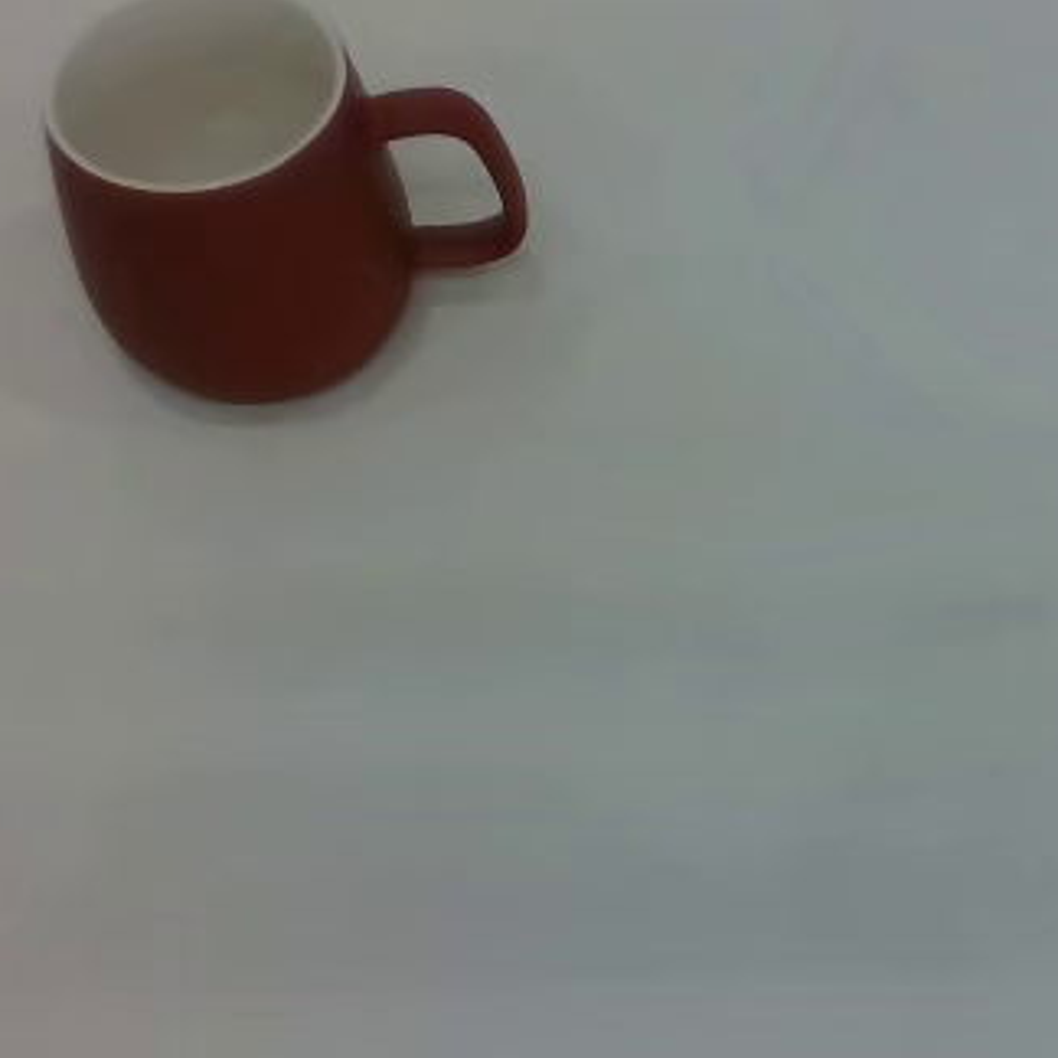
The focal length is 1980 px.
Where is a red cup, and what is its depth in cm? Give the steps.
Pixel: (246, 246)
Edge pixels: (132, 5), (383, 335)
Span in the image = sqrt((383 - 132)^2 + (335 - 5)^2) = 415 px
True span ≈ 10.6 cm
Distance from the camera = focal length * true span / span in the image = 1980 * 10.6 / 415 = 50.6 cm
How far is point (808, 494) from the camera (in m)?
0.527
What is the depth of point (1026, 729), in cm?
48.9
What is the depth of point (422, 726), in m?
0.495
